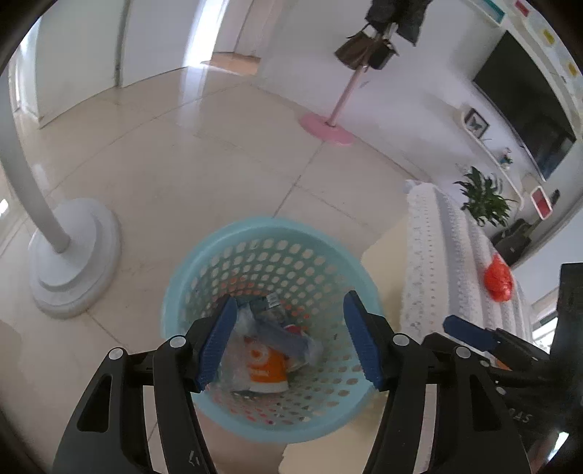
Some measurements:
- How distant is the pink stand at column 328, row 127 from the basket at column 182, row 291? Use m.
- Looks like 1.383 m.
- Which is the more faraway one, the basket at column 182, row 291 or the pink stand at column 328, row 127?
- The pink stand, by depth.
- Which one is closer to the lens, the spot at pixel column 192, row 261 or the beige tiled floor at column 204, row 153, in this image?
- Looks like the spot at pixel column 192, row 261.
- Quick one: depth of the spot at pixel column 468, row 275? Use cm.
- It's 31.0 cm away.
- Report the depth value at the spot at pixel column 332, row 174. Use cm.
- That's 104.4 cm.
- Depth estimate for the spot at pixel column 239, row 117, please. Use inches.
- Approximately 41.8 in.
